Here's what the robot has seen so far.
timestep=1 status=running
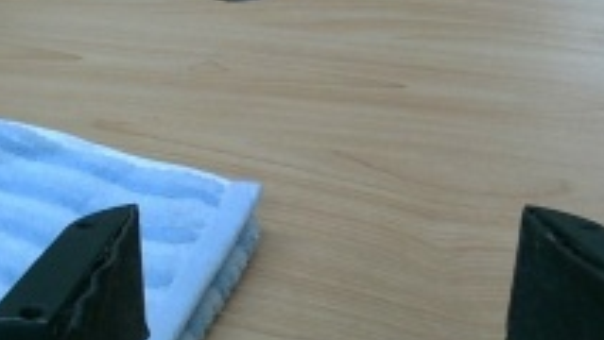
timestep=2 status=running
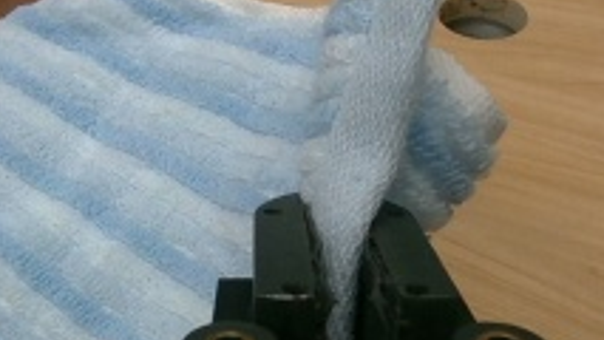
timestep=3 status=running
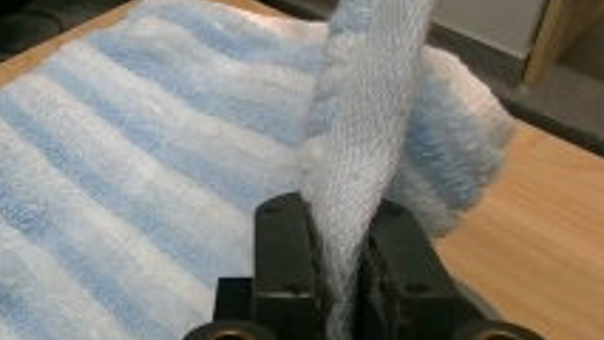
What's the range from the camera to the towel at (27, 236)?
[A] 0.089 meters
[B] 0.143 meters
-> [B]
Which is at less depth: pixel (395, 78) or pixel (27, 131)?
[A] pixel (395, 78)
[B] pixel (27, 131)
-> [A]
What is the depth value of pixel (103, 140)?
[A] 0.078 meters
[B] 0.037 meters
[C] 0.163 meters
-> [C]
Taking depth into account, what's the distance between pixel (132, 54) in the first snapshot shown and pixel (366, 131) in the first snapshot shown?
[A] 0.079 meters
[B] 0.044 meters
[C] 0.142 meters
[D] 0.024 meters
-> [C]
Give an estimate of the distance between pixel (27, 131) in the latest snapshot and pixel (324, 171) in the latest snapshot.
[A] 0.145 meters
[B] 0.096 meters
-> [B]
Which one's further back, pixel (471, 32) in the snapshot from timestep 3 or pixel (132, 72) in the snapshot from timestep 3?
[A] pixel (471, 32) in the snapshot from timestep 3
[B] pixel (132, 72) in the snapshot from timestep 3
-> [A]
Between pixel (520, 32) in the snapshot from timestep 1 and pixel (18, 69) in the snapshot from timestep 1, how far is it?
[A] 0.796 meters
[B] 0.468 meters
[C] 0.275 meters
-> [C]
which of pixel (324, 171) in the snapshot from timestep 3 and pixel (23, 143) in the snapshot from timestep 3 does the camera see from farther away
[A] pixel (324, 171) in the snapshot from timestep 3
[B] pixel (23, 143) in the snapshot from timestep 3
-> [B]
